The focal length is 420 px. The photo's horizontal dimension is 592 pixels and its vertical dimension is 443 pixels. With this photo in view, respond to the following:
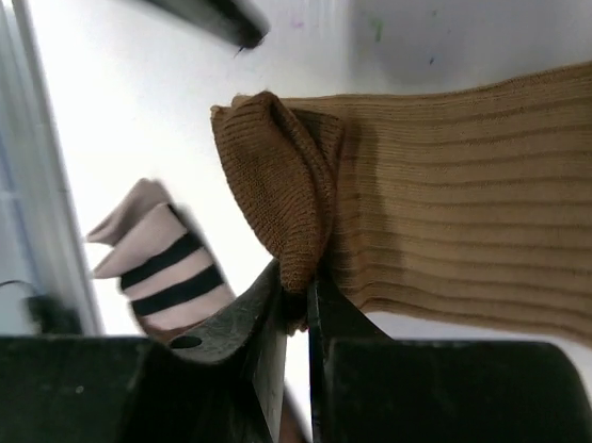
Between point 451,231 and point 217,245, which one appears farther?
point 217,245

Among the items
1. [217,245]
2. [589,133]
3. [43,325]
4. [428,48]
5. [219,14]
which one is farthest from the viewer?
[43,325]

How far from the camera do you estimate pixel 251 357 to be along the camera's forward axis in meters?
0.082

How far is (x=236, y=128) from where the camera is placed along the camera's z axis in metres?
0.129

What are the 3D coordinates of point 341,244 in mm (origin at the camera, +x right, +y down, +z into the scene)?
(15, 7, 137)

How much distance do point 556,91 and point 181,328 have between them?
19.4cm

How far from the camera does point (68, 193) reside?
27.3 cm

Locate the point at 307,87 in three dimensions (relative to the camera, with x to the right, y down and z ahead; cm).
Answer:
(0.4, -4.7, 14.8)

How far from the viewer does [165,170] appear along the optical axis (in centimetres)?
20.9

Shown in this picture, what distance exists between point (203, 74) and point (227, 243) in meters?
0.076

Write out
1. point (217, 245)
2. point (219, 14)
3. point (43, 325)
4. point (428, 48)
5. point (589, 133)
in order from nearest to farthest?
point (219, 14) < point (589, 133) < point (428, 48) < point (217, 245) < point (43, 325)

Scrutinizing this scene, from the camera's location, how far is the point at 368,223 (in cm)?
13.7

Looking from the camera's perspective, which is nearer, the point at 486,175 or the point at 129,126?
the point at 486,175

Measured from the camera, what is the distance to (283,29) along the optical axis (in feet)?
0.480

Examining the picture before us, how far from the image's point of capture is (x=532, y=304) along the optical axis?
0.380 feet

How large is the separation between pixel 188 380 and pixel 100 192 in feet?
0.757

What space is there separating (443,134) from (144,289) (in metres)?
0.177

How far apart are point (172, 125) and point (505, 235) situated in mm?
150

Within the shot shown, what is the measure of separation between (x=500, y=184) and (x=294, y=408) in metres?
0.151

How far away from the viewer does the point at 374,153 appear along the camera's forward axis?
131 mm

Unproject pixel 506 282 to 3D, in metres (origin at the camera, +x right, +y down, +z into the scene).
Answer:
(0.061, 0.018, 0.118)

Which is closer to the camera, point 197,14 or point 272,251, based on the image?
point 197,14

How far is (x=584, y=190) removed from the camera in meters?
0.102
